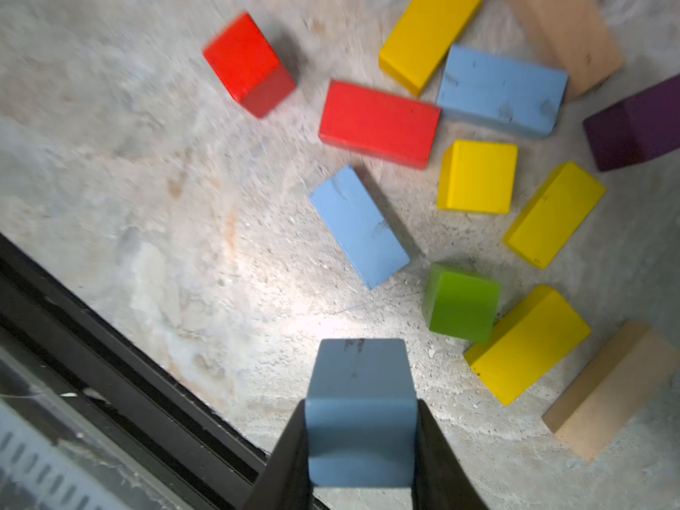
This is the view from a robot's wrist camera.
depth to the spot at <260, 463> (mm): 191
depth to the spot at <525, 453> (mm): 172
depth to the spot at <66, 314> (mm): 199
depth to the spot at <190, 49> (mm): 170
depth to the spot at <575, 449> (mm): 155
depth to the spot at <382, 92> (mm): 145
